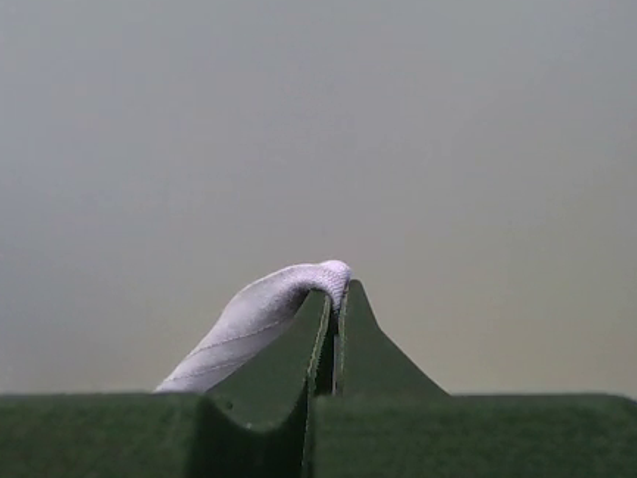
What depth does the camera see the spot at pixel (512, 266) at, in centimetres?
It's 71 centimetres away.
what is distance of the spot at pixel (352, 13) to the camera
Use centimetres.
I'd say 59 centimetres.
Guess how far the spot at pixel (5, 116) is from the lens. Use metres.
Estimated at 0.76 metres.
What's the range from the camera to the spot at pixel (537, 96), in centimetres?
Depth: 59 centimetres.
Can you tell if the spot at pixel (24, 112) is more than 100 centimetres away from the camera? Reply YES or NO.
NO.
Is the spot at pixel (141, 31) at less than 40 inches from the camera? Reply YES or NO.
YES.
